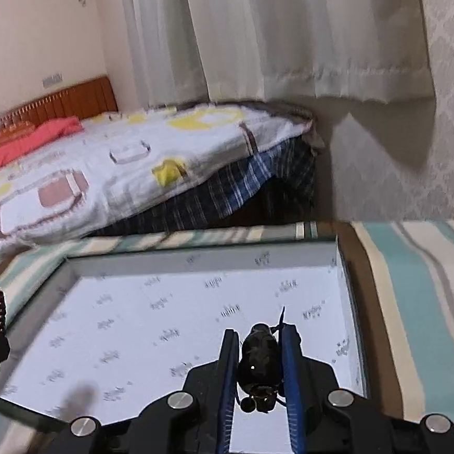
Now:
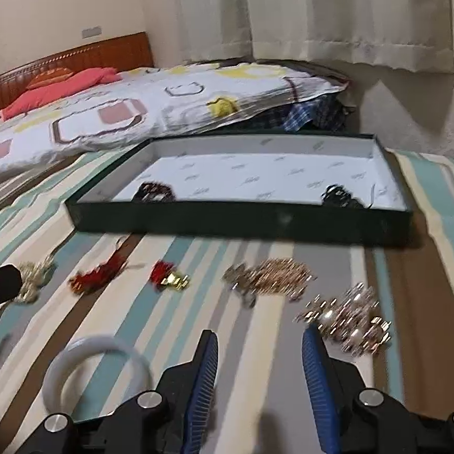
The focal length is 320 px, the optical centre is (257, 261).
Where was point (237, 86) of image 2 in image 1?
[189, 141]
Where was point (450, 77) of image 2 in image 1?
[430, 102]
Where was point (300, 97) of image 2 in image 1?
[260, 146]
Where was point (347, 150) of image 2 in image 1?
[301, 259]
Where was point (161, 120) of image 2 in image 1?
[102, 198]
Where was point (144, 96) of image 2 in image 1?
[88, 165]
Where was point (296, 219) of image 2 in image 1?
out of view
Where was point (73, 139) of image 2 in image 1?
[11, 232]
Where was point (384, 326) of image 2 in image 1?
out of view
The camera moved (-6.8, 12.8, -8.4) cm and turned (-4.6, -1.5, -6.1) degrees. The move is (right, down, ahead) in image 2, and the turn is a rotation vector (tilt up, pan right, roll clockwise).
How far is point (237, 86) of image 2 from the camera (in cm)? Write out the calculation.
Match in image 1: (189, 141)
Lens distortion: too large to triangulate
Estimated depth ≈ 84.8 cm
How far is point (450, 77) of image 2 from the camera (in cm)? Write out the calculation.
Match in image 1: (430, 102)
Lens distortion: too large to triangulate
Estimated depth ≈ 63.6 cm
